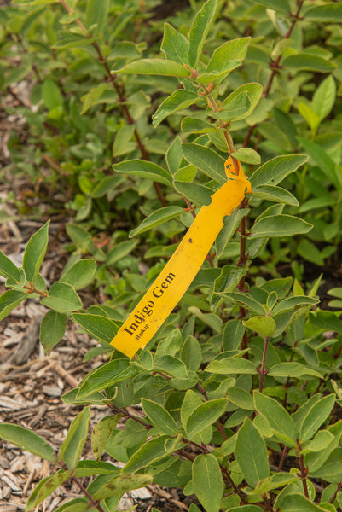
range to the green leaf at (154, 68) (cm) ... 45
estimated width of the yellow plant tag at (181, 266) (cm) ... 2
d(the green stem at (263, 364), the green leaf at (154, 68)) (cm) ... 20
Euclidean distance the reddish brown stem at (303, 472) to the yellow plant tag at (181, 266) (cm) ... 15
